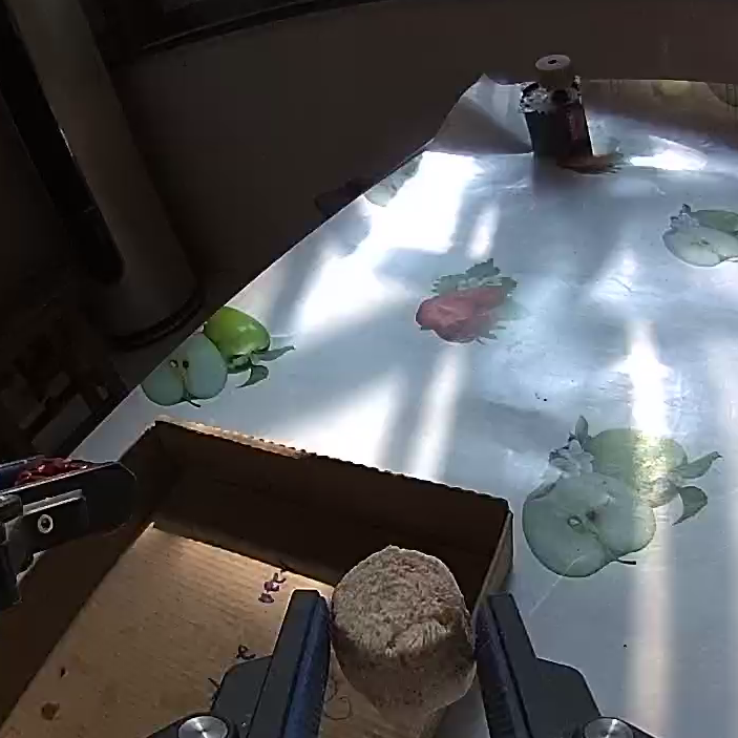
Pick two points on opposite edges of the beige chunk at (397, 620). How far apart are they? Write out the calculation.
Actual span ≈ 3.2 cm
Edge pixels: (375, 553), (427, 711)
Span in the image = √((427 − 375)² + (711 − 553)²) = 166 px
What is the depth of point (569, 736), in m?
0.078
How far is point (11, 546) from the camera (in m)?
0.122
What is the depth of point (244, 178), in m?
1.719
